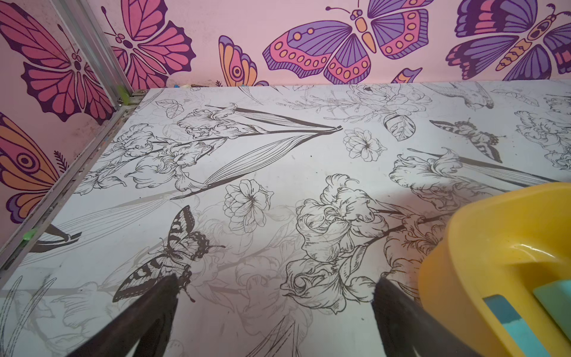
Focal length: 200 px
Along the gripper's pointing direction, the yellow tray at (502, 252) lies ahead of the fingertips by sixty-nine millimetres.
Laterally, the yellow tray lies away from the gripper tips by two hundred millimetres right.
